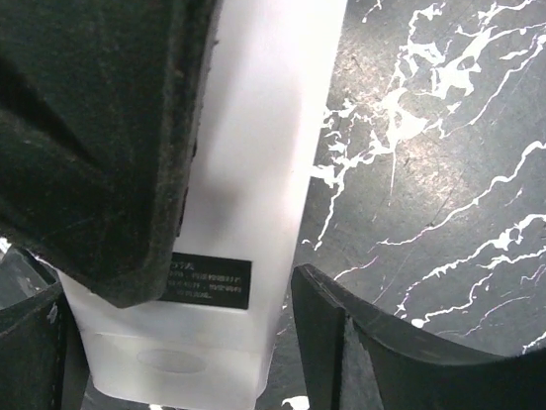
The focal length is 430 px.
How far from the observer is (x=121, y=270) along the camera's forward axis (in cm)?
7.8

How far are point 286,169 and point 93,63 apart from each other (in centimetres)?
3.5

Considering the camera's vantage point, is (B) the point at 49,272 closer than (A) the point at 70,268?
No

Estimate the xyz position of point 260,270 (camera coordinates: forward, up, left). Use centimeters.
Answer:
(8.7, -1.3, 0.3)

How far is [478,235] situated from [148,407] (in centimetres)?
25.6

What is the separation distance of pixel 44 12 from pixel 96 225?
0.036 m

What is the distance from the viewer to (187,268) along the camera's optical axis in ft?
0.286

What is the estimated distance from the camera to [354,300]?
0.106 metres

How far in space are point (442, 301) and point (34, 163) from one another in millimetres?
264

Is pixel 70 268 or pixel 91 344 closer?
pixel 70 268

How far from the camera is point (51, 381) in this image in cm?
9.6

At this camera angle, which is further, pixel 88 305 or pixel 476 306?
pixel 476 306

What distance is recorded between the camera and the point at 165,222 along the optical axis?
68mm

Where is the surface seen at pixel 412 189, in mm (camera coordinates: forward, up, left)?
(259, 9, -80)

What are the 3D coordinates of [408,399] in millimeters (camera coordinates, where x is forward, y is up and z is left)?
(66, -29, -20)

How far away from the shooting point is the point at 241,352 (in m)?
0.108

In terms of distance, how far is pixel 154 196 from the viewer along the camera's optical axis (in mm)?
64

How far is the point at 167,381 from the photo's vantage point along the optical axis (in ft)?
0.380

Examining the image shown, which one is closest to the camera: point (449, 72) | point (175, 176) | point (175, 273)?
point (175, 176)

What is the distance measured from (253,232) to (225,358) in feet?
0.151

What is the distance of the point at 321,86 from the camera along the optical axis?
0.066 meters

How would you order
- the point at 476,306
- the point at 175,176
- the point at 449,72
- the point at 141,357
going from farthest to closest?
the point at 476,306
the point at 449,72
the point at 141,357
the point at 175,176

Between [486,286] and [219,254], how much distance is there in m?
0.235
